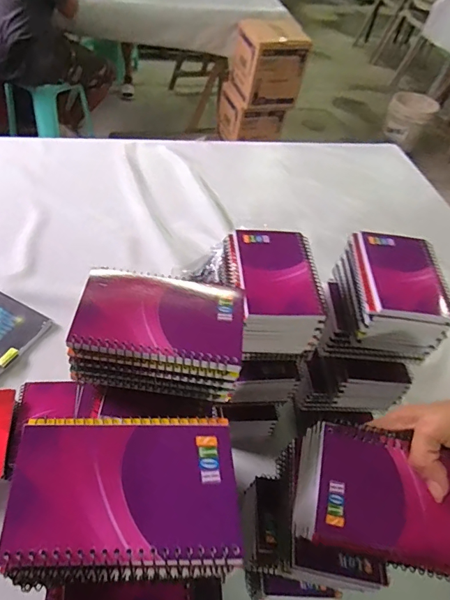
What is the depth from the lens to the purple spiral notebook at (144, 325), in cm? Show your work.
Edges: (75, 311), (242, 337)
True size parallel to the image plane: about 13.4 cm
Apparent size = sqrt((242 - 75)^2 + (337 - 311)^2) = 169 px
Focal length: about 420 px
Depth = focal length * true size / apparent size = 420 * 13.4 / 169 = 33.3 cm
